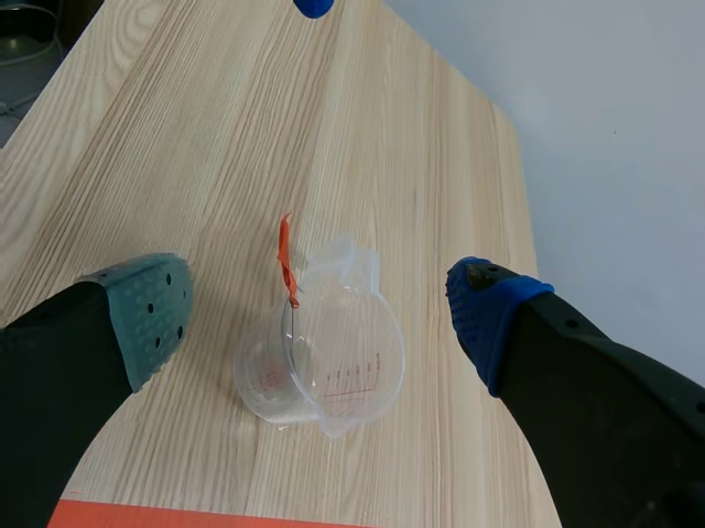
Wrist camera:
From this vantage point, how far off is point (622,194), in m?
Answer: Approximately 0.759 meters.
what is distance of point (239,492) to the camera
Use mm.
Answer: The camera is 272 millimeters from point (239,492).
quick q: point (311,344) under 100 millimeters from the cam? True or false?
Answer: False
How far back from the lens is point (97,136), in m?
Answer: It's 0.293 meters away.
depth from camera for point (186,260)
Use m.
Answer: Maybe 0.303 meters.
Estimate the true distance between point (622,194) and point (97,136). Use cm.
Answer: Looks like 79.9 centimeters.
